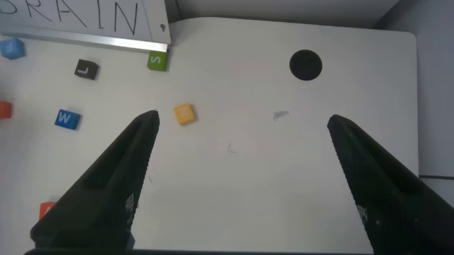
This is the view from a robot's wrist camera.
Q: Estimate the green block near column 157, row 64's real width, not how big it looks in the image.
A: 3.4 centimetres
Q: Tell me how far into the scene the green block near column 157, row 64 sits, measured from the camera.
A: 40.5 centimetres
